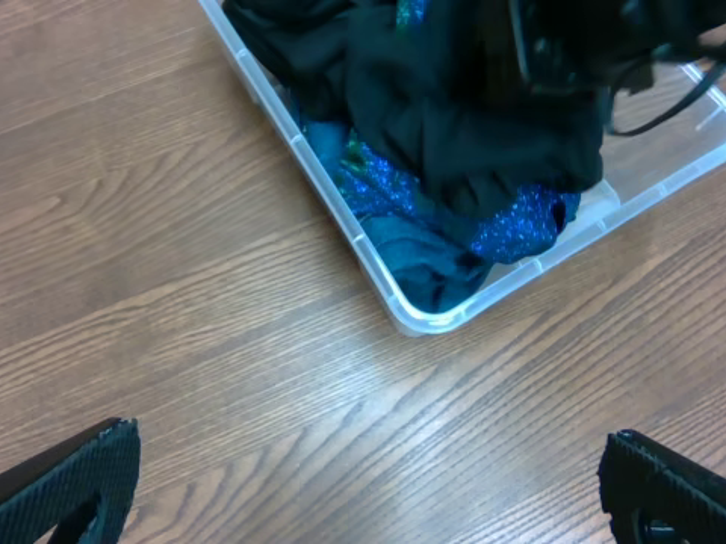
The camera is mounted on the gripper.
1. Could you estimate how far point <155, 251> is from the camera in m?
approx. 0.434m
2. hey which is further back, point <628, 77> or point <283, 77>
point <283, 77>
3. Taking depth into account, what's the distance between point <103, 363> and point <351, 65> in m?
approx. 0.304m
